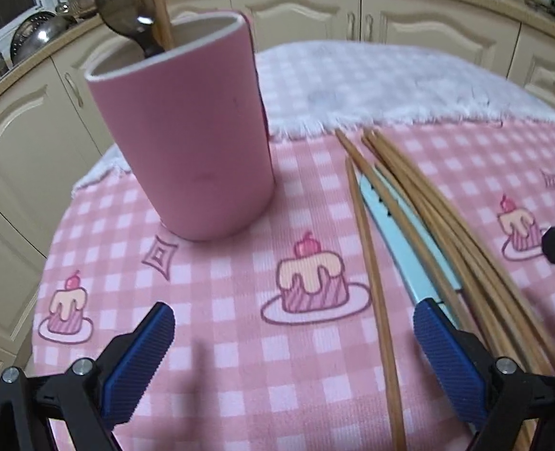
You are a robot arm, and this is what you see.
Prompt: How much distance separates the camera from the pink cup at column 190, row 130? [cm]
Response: 11.5 cm.

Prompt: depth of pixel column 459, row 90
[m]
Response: 0.243 m.

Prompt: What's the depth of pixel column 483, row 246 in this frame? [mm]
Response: 141 mm.

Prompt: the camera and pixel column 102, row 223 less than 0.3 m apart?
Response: Yes.

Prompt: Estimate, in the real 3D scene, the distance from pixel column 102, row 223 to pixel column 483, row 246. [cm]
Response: 25.4 cm.

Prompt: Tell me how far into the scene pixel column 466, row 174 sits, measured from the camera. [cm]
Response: 17.9 cm.

